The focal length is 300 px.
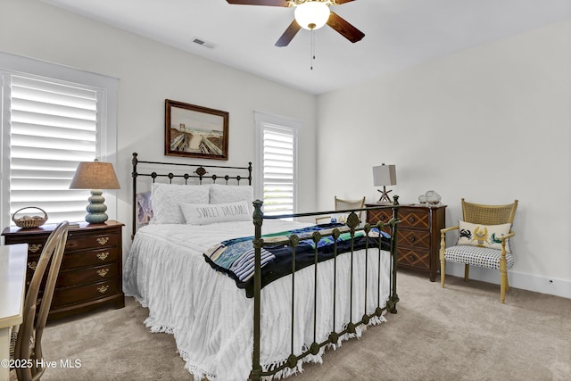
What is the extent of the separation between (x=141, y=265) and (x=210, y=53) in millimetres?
2667

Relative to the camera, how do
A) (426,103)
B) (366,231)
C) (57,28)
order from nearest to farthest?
1. (366,231)
2. (57,28)
3. (426,103)

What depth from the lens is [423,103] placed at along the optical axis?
417cm

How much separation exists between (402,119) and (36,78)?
433cm

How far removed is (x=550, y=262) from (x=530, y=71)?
2.10 metres

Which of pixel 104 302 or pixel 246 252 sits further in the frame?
pixel 104 302

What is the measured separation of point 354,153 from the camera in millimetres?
4957

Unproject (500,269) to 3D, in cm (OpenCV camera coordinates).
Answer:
(213, 78, 296)

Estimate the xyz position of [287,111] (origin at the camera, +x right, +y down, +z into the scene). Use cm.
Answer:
(4, -132, 504)

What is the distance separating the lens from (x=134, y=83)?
11.0ft

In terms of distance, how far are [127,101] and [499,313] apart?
167 inches

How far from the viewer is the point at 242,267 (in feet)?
5.45

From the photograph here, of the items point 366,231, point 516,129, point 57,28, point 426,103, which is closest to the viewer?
point 366,231

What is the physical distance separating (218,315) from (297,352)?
0.54m

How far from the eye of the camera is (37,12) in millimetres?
2750

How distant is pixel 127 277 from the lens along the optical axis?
3.09m

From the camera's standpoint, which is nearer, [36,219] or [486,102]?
[36,219]

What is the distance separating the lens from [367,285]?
239 centimetres

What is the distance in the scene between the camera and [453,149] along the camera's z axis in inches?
153

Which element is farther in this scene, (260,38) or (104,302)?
(260,38)

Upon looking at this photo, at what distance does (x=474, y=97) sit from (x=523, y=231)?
1.68 metres

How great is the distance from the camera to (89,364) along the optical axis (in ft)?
6.22

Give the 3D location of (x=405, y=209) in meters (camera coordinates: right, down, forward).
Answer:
(1.55, 0.24, 3.87)
